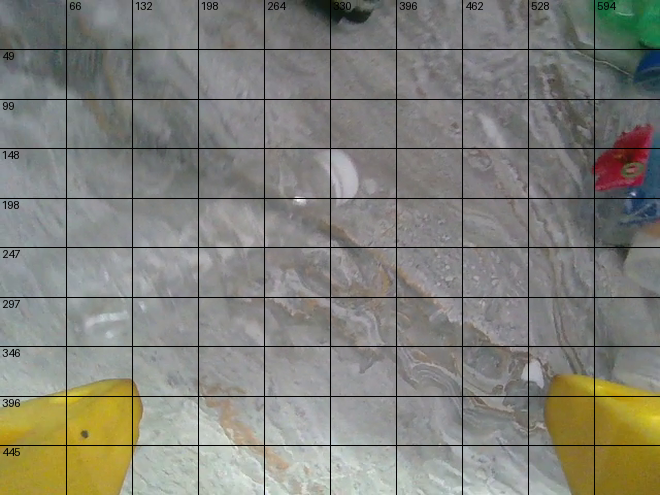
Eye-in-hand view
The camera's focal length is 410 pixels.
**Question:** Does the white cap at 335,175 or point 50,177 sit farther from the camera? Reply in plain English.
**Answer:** Ranking the white cap at 335,175 and point 50,177 by depth, the farther comes out as the white cap at 335,175.

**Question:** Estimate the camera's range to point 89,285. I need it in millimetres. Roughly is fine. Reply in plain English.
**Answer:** Point 89,285 has a depth from the camera of 203 mm.

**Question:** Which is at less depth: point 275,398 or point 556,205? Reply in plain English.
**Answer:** Of point 275,398 and point 556,205, the camera is closer to point 275,398.

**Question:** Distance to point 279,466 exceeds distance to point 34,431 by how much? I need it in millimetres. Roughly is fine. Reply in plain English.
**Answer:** Seen from the camera, point 279,466 lies further off than point 34,431 by about 156 mm.

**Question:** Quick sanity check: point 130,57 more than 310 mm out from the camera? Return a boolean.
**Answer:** false

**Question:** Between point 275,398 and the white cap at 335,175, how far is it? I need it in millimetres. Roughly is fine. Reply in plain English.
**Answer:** As the crow flies, the white cap at 335,175 to point 275,398 is 137 mm.

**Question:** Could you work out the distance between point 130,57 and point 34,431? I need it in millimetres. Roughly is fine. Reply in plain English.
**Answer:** The segment joining point 130,57 and point 34,431 has a length of 216 mm.

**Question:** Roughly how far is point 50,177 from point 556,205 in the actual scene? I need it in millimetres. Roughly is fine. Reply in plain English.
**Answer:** The distance from point 50,177 to point 556,205 is 337 mm.

